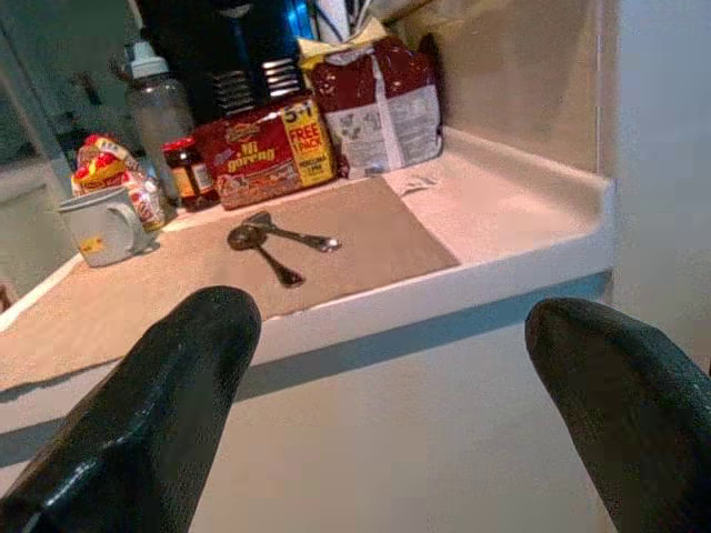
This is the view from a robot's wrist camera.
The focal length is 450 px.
**Question:** To pick up the red noodle pack, how wide is it across (millimetres)? Number only.
**Answer:** 123

**Question:** How far does the grey mug lie from the point of view of this shot (millimetres)? Number only.
**Answer:** 539

**Question:** How far from the grey mug is the small jar (millimetres)? Number only.
**Answer:** 186

**Question:** how far is it the dark red bag to the tan mat
(in millimetres) Number only.
**Answer:** 278

**Question:** Work out how far the red noodle pack is from the camera's viewpoint. (in millimetres) Number only.
**Answer:** 637

